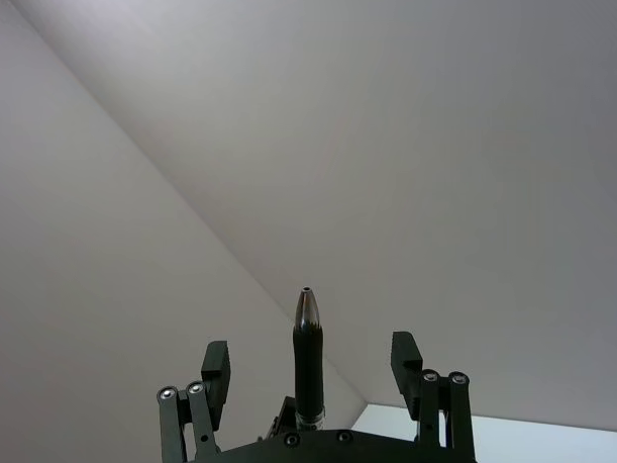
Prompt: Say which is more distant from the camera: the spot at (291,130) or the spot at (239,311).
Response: spot at (239,311)

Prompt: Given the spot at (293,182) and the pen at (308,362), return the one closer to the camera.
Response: pen at (308,362)

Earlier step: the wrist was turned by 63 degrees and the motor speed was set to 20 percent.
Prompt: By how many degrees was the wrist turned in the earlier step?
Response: The wrist was turned by 63 degrees.

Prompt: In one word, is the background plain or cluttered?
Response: Plain

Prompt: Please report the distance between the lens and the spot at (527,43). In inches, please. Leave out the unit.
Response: 10.2

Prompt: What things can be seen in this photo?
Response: A dark pen-like object with a shiny metal tip, a black two-fingered gripper, and plain pale surfaces behind them are in view.

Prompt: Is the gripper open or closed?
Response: The gripper is open, with its two fingers spread apart.

